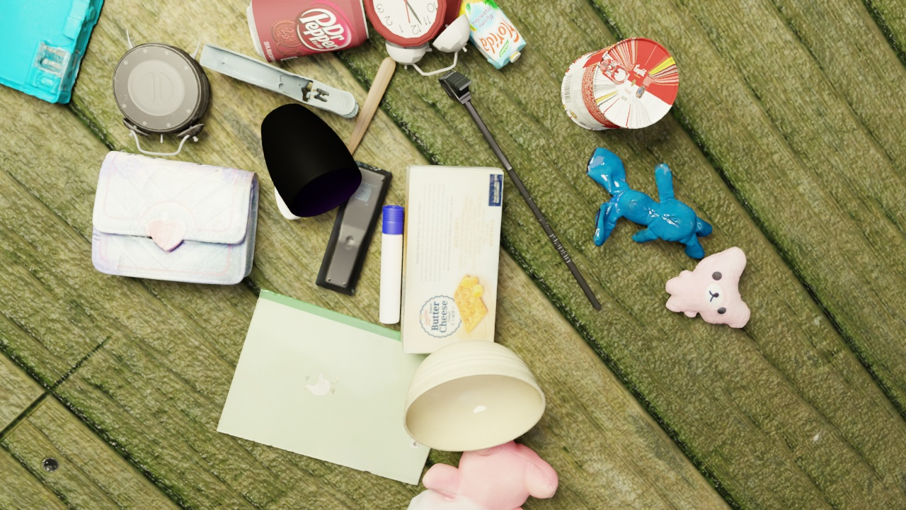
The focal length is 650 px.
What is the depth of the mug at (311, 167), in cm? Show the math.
Endpoints: (277, 107), (333, 209)
Real span ≈ 12.3 cm
Span in the image = √((333 − 277)² + (209 − 107)²) = 116 px
Distance = focal length × real span / span in the image = 650 × 12.3 / 116 = 68.9 cm
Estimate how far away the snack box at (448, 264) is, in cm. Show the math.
Endpoints: (436, 165), (429, 353)
Real span ≈ 21.2 cm
Span in the image = √((436 − 429)² + (353 − 165)²) = 188 px
Distance = focal length × real span / span in the image = 650 × 21.2 / 188 = 73.3 cm
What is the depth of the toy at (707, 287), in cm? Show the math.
Endpoints: (665, 306), (748, 306)
Real span ≈ 9.8 cm
Span in the image = 748 − 665 = 83 px
Distance = focal length × real span / span in the image = 650 × 9.8 / 83 = 76.7 cm
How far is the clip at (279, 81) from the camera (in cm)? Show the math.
Endpoints: (201, 53), (358, 109)
Real span ≈ 17.7 cm
Span in the image = √((358 − 201)² + (109 − 53)²) = 167 px
Distance = focal length × real span / span in the image = 650 × 17.7 / 167 = 68.9 cm
